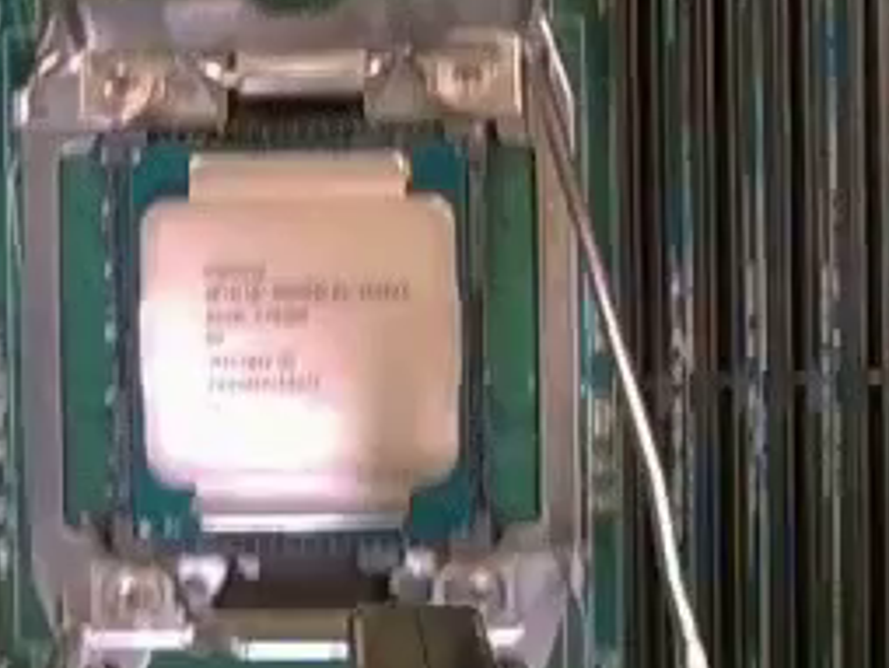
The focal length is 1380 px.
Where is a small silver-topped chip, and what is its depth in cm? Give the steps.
Location: (295, 281)
Edge pixels: (297, 157), (304, 527)
Size in pixels = sqrt((304 - 297)**2 + (527 - 157)**2) = 370 px
True size ~ 4.9 cm
Distance = focal length * true size / size in pixels = 1380 * 4.9 / 370 = 18.3 cm
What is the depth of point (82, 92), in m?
0.186
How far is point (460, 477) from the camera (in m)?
0.183
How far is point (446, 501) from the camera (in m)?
0.184
